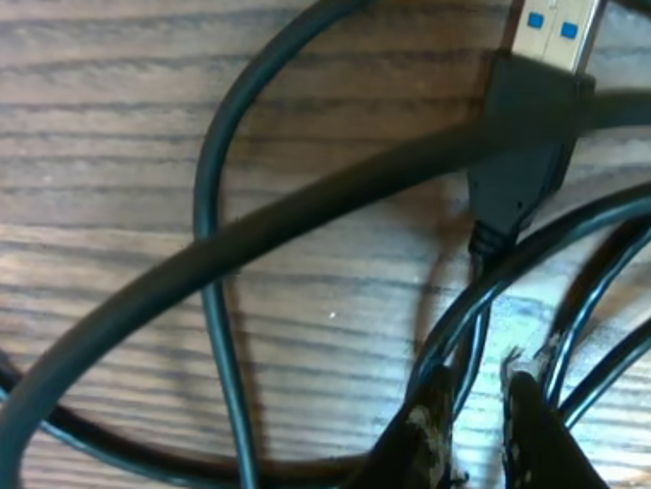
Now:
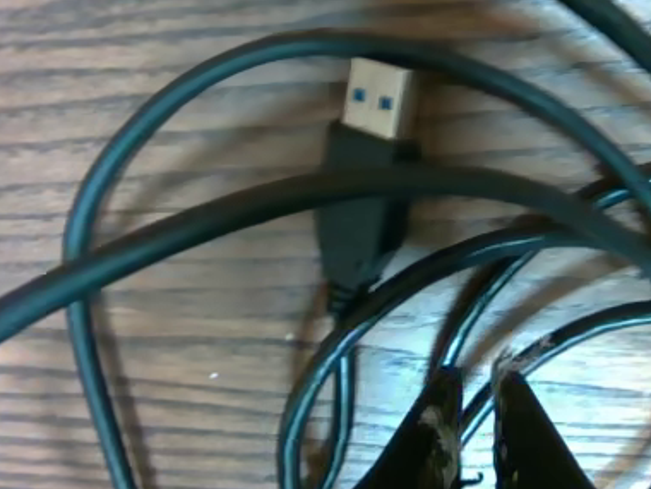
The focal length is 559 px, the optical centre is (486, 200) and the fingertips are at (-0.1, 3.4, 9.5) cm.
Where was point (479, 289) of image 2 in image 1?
[623, 242]
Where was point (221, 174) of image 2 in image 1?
[365, 104]
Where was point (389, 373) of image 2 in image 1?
[514, 321]
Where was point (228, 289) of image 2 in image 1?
[359, 227]
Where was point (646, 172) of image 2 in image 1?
out of view
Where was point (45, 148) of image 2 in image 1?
[178, 64]
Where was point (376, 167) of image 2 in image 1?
[552, 103]
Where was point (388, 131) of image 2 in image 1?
[569, 62]
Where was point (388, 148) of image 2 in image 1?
[567, 82]
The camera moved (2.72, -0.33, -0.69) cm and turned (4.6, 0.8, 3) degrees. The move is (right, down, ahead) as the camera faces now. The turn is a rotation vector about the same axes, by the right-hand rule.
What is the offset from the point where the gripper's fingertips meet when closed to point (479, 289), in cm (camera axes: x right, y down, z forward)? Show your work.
Same point in image 1: (623, 242)
Lens distortion: small
Corrected for the turn = (623, 242) rotated by (-4.6, -0.8, -3) degrees = (619, 280)
Shift in x = 619 − 479 = 140 px
Pixels from centre = 619 − 486 = 133 px
Depth = (focal length × move right − pixels from centre × move ahead) ÷ shift = (559 × 2.72 − 133 × (-0.69)) ÷ 140 = (1520.48 − (-91.77)) ÷ 140 = 1612.25 ÷ 140 = 11.5 cm
Right of the camera = (x − centre x) × depth ÷ focal length = (479 − 486) × 11.5 ÷ 559 = -0.1 cm
Down from the camera = (y − centre y) × depth ÷ focal length = (289 − 200) × 11.5 ÷ 559 = 1.8 cm
Offset = (right, down, depth) − fingertips = (-0.1, 1.8, 11.5) − (-0.1, 3.4, 9.5) = (0.0, -1.6, 2.0) cm
Is that point where the fingertips would close? no
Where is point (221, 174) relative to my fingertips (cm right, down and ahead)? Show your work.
Same point in image 1: (365, 104)
Lens distortion: small
Corrected for the turn = (365, 104) rotated by (-4.6, -0.8, -3) degrees = (354, 156)
Shift in x = 354 − 221 = 133 px
Pixels from centre = 354 − 486 = -132 px
Depth = (focal length × move right − pixels from centre × move ahead) ÷ shift = (559 × 2.72 − (-132) × (-0.69)) ÷ 133 = (1520.48 − 91.08) ÷ 133 = 1429.4 ÷ 133 = 10.7 cm
Right of the camera = (x − centre x) × depth ÷ focal length = (221 − 486) × 10.7 ÷ 559 = -5.1 cm
Down from the camera = (y − centre y) × depth ÷ focal length = (174 − 200) × 10.7 ÷ 559 = -0.5 cm
Offset = (right, down, depth) − fingertips = (-5.1, -0.5, 10.7) − (-0.1, 3.4, 9.5) = (-5.0, -3.9, 1.2) cm
Is that point where the fingertips would close? no
